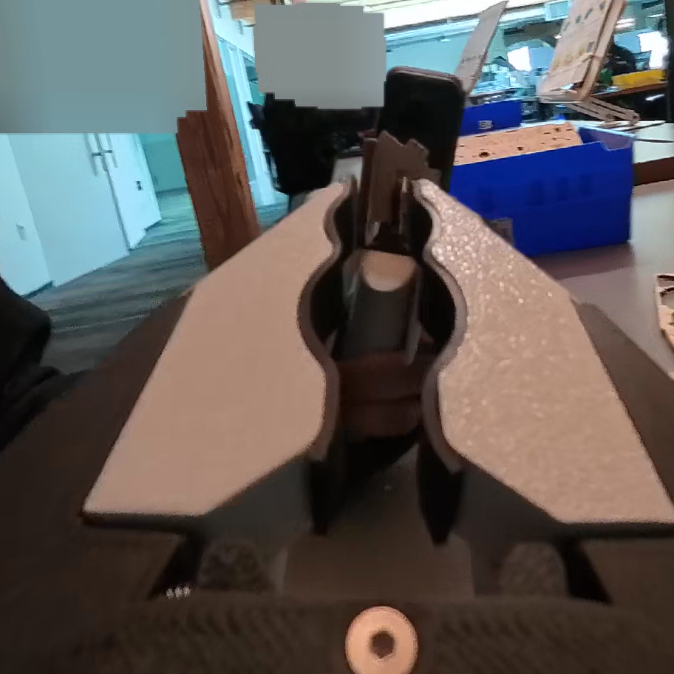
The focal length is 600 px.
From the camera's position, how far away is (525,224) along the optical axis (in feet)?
1.819

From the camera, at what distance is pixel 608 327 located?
87 millimetres

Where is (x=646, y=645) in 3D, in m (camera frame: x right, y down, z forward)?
(0.026, 0.025, 0.053)

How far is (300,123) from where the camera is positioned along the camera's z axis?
1.638m

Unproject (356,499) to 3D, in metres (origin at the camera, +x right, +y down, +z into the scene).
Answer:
(0.011, 0.069, 0.287)

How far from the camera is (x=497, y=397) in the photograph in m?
0.078

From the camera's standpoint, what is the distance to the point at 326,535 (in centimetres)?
26.6

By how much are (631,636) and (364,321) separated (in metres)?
0.109

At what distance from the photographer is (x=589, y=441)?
7.3 centimetres

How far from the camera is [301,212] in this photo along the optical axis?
11.6 centimetres

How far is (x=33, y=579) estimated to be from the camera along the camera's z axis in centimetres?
6.6

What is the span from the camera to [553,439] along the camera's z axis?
0.240ft

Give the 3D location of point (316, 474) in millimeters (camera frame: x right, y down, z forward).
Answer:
(-2, 15, 75)
